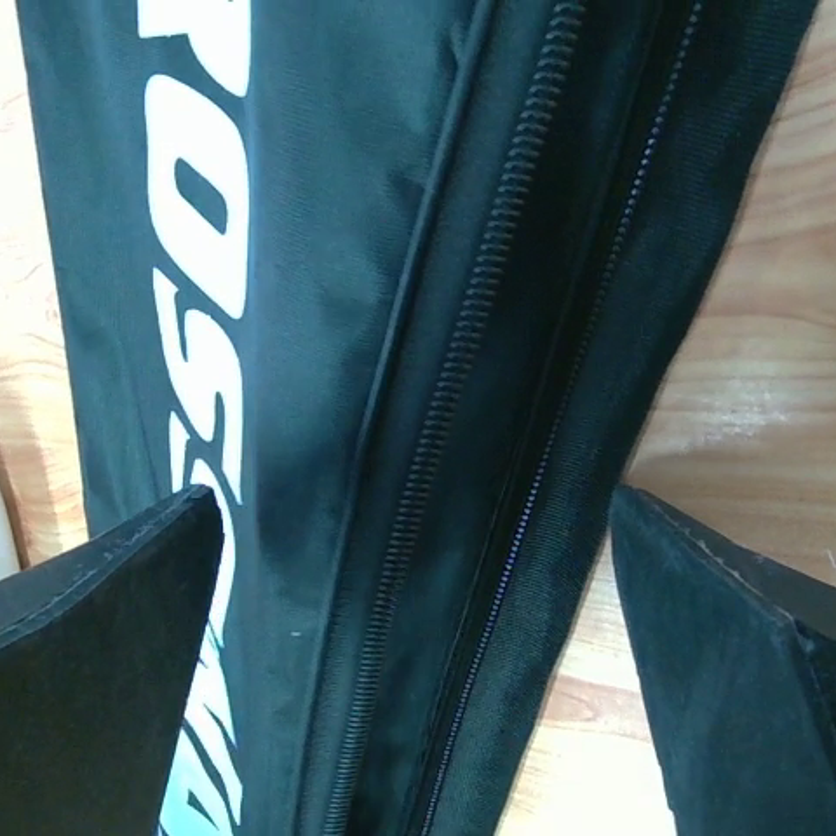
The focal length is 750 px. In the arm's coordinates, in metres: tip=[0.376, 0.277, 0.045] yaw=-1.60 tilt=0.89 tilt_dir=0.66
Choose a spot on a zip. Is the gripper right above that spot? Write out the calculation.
Zip: pixel (589, 309)
Where the gripper would land: (391, 504)
Gap right in the image: about 0.032 m
Gap up in the image: about 0.038 m
Image right, in the arm's axes = (cos(yaw), sin(yaw)) = (cos(-1.60), sin(-1.60)) = (-0.029, -1.000)
Image up, in the arm's axes = (-sin(yaw), cos(yaw)) = (1.000, -0.029)
Move = gap right * image right + gap up * image up = 0.032 * (-0.029, -1.000) + 0.038 * (1.000, -0.029) = (0.037, -0.033) m
Goal = tip + move = (0.376, 0.277) + (0.037, -0.033) = (0.413, 0.244) m
Distance to move = sqrt(0.037^2 + (-0.033)^2) = 0.050 m
Lined up (within 0.02 m)? 0.050 >= 0.02, so no
